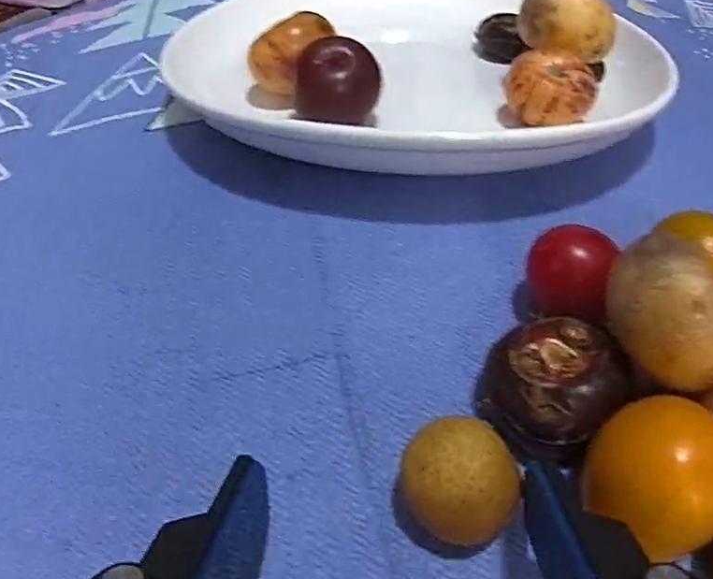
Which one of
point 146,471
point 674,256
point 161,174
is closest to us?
point 674,256

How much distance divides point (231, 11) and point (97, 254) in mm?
189

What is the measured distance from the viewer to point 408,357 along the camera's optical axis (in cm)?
16.4

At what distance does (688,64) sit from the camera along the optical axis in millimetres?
342

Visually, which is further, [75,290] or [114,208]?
[114,208]

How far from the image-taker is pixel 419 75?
11.44 inches

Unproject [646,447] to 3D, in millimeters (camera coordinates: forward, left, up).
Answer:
(104, -59, -32)

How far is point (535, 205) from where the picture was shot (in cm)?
21.4

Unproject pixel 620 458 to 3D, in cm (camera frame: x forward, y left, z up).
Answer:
(10.6, -5.4, -3.5)

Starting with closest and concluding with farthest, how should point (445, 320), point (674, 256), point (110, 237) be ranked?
point (674, 256) → point (445, 320) → point (110, 237)

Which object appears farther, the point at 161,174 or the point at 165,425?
the point at 161,174

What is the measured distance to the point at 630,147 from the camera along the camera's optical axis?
248mm

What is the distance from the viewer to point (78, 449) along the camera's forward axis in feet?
0.473

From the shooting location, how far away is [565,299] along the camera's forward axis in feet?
0.503

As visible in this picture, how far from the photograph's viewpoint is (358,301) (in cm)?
18.0

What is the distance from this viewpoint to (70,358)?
0.167 metres

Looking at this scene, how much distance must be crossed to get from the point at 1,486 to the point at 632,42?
34.8 centimetres

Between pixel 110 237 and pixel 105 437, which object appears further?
pixel 110 237

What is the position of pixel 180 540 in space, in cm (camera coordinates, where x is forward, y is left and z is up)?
(8.4, 2.9, -4.0)

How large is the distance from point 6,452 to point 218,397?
6.9cm

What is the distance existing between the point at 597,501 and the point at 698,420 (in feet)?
0.093

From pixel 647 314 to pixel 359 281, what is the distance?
9.4 centimetres

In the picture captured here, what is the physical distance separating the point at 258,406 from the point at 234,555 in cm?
6.5
